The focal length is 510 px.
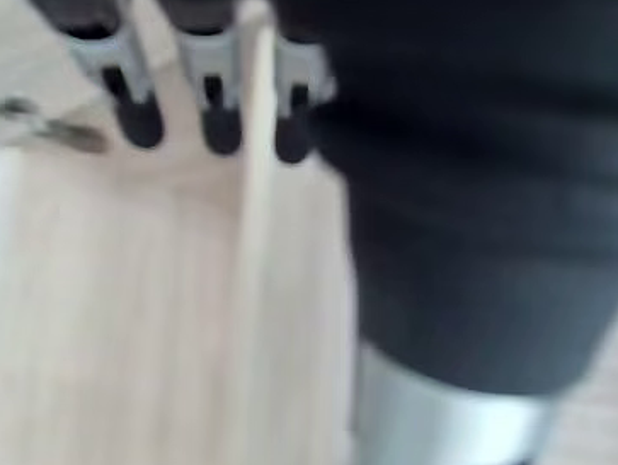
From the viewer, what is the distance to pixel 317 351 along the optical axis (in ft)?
1.102

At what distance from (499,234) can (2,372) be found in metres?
0.618

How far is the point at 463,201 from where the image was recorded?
0.048m

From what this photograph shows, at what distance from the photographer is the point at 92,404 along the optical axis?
607 millimetres

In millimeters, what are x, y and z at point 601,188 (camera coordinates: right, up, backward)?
(25, 4, -46)

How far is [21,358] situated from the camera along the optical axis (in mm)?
550

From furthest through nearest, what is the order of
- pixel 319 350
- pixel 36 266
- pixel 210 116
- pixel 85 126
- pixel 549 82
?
pixel 36 266
pixel 85 126
pixel 319 350
pixel 210 116
pixel 549 82

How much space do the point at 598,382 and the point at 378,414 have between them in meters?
0.498

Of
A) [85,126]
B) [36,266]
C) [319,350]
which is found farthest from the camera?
[36,266]

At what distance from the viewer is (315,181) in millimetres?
351

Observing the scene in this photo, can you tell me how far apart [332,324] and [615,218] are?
1.028ft

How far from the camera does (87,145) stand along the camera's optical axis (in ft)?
1.729

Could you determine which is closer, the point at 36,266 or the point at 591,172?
the point at 591,172

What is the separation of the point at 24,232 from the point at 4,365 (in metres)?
0.147

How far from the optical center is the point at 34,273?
571 millimetres

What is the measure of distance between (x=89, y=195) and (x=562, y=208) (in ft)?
2.151

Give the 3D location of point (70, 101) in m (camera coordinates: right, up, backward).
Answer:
(-0.208, 0.113, -0.445)

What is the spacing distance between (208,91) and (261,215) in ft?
0.560

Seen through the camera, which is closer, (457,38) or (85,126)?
(457,38)

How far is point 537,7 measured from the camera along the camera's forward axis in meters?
0.041

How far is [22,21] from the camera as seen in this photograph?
35.0cm

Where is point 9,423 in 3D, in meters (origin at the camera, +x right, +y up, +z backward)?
(-0.325, -0.207, -0.536)

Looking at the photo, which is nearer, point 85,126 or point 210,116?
point 210,116
